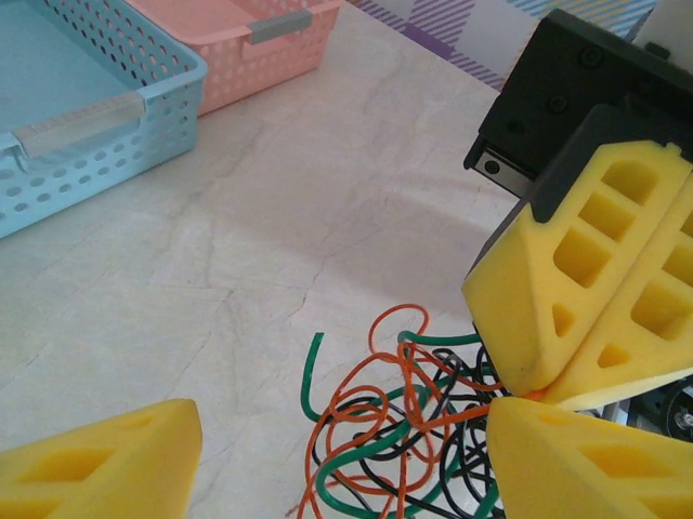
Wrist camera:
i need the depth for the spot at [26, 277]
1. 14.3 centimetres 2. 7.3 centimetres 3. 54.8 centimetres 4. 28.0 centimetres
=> 4
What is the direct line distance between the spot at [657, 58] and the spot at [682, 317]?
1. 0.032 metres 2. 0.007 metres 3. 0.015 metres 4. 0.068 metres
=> 4
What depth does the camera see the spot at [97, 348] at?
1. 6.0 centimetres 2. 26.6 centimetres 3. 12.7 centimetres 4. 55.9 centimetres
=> 2
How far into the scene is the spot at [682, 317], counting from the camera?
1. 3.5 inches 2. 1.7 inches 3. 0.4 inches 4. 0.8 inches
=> 1
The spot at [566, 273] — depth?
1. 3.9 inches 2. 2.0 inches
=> 1
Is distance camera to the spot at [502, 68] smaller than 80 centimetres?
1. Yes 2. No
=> 1
